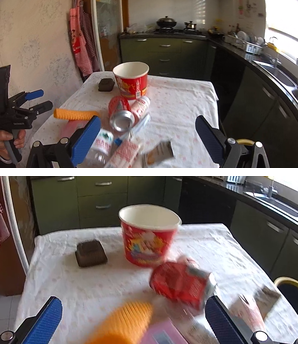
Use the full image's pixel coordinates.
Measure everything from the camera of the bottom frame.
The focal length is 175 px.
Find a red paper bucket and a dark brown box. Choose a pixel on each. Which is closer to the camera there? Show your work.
Red paper bucket: pixel (149, 238), depth ≈ 34.9 cm
Dark brown box: pixel (90, 253), depth ≈ 39.0 cm
Depths: 34.9 < 39.0
Answer: red paper bucket
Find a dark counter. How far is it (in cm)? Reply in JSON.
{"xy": [230, 187], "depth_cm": 101.2}
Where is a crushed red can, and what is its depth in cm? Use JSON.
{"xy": [180, 284], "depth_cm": 27.6}
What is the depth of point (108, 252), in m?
0.431
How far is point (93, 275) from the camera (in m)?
0.360
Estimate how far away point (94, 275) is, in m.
0.360
